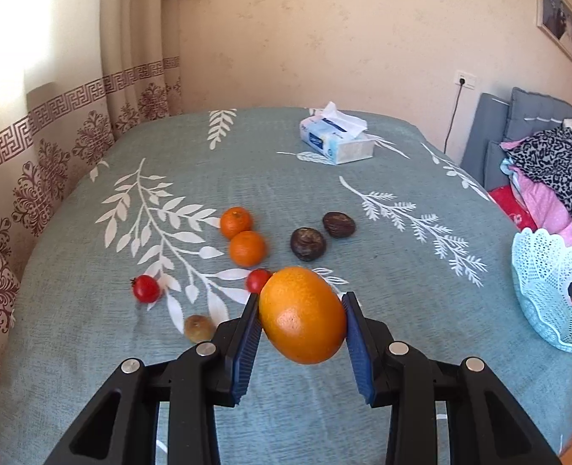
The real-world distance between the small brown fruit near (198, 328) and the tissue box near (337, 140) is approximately thirty-six centimetres.
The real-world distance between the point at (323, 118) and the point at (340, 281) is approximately thirty-six centimetres.
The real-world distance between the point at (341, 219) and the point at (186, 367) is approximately twenty-seven centimetres.
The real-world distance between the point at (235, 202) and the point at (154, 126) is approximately thirty-seven centimetres.
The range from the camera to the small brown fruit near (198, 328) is twenty centimetres.
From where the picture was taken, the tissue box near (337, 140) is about forty-two centimetres away.
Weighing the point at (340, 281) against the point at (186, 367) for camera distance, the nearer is the point at (186, 367).
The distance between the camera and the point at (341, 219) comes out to thirty-one centimetres.
